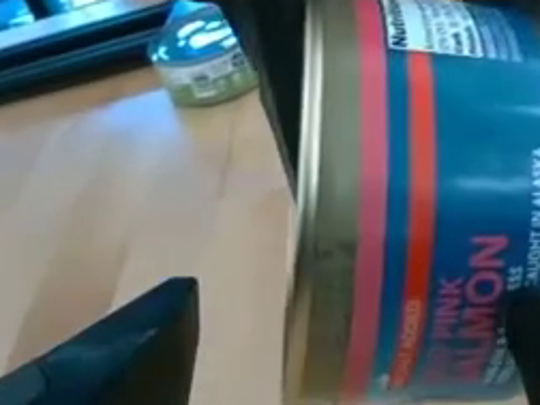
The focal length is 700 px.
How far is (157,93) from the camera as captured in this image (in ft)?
1.587

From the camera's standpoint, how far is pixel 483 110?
0.112m

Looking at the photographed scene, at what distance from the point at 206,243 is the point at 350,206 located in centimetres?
23.6

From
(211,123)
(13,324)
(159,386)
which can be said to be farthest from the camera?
(211,123)

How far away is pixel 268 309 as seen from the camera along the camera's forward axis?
293 millimetres

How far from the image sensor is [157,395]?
71mm

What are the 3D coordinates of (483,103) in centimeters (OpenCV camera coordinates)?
(3.5, -1.6, 11.2)

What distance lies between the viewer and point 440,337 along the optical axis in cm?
11.3

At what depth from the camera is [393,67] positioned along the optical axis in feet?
0.372

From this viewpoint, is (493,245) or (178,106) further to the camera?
(178,106)

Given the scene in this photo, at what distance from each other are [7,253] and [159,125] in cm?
12.2

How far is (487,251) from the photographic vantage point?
10.9 centimetres

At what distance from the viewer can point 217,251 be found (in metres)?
0.331

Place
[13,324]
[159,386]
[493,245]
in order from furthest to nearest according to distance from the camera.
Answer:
[13,324], [493,245], [159,386]

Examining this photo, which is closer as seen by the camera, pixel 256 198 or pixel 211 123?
pixel 256 198

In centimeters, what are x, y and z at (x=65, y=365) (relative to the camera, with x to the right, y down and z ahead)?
(-2.2, 1.7, 7.4)

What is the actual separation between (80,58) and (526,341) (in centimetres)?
48.9

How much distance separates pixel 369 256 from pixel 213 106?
1.128 feet

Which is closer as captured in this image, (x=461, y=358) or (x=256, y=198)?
(x=461, y=358)

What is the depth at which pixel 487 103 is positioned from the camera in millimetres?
112

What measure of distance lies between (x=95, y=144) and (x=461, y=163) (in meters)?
0.374

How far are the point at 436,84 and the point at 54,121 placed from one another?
427 mm

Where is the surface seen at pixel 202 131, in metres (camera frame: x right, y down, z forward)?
(-0.040, -0.043, 0.421)
